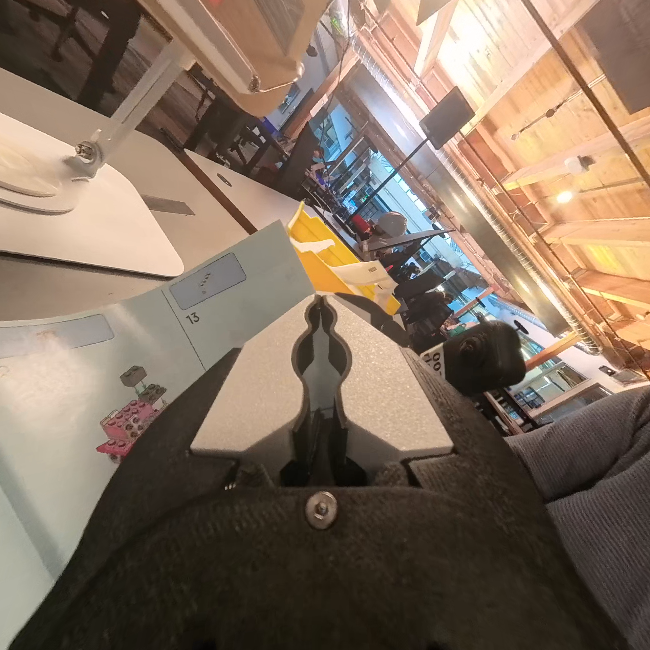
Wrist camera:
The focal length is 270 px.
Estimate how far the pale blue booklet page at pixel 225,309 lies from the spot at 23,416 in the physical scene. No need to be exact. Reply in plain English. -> Somewhere around 10 cm.
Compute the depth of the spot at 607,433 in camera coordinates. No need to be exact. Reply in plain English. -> Estimated at 30 cm.
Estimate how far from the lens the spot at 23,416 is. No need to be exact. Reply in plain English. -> I'd estimate 12 cm.
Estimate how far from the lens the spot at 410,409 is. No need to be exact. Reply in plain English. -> Close to 7 cm.
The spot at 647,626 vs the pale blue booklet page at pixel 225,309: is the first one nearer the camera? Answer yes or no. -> no
